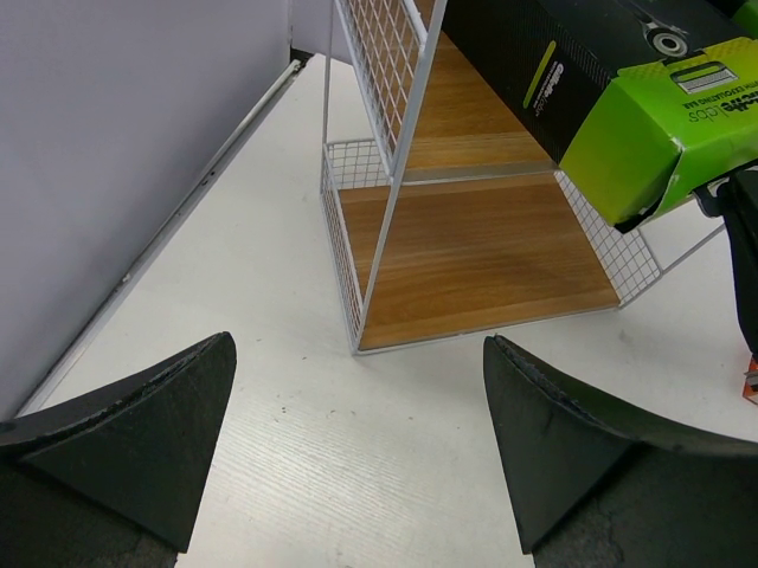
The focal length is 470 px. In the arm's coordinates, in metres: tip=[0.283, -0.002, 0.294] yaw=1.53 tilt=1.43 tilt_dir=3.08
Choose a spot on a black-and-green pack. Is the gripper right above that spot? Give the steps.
Black-and-green pack: pixel (635, 91)
Going straight down, the gripper lands at: (324, 480)
Error right in the picture ~ 0.112 m
Error up in the picture ~ 0.115 m
Picture right, in the arm's axes = (cos(yaw), sin(yaw)) = (cos(1.53), sin(1.53)) = (0.041, 0.999)
Picture up, in the arm's axes = (-sin(yaw), cos(yaw)) = (-0.999, 0.041)
Move = error right * picture right + error up * picture up = 0.112 * (0.041, 0.999) + 0.115 * (-0.999, 0.041) = (-0.110, 0.117) m
Goal = tip + move = (0.283, -0.002) + (-0.110, 0.117) = (0.173, 0.115) m
Distance to move = sqrt((-0.110)**2 + 0.117**2) = 0.161 m
Lined up (within 0.02 m)? 0.161 >= 0.02, so no
